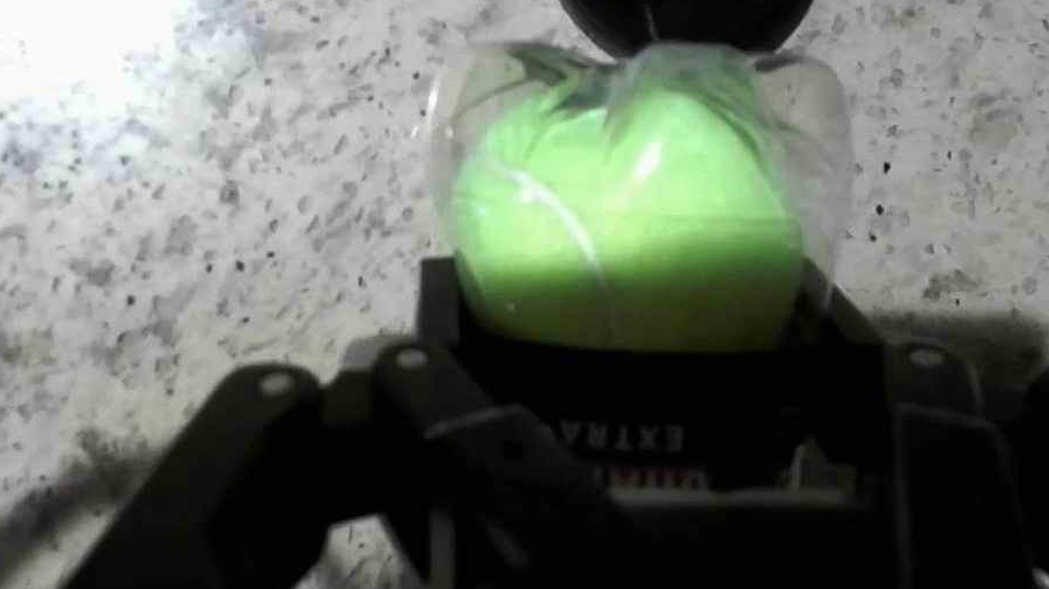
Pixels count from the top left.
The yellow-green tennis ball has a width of 61 mm.
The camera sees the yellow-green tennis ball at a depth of 145 mm.
